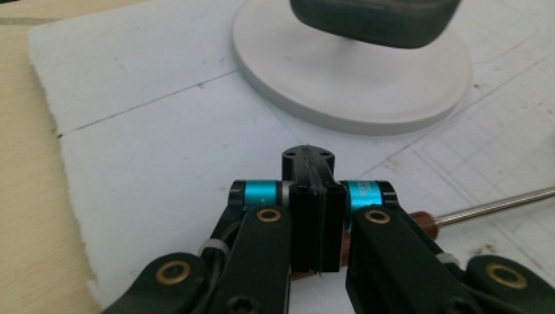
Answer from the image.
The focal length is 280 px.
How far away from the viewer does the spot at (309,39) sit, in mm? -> approximately 239 millimetres
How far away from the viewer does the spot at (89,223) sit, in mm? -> approximately 151 millimetres
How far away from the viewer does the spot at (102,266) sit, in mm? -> approximately 139 millimetres
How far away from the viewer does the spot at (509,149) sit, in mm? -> approximately 203 millimetres
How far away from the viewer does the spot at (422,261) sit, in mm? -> approximately 56 millimetres
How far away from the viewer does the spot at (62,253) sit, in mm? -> approximately 146 millimetres
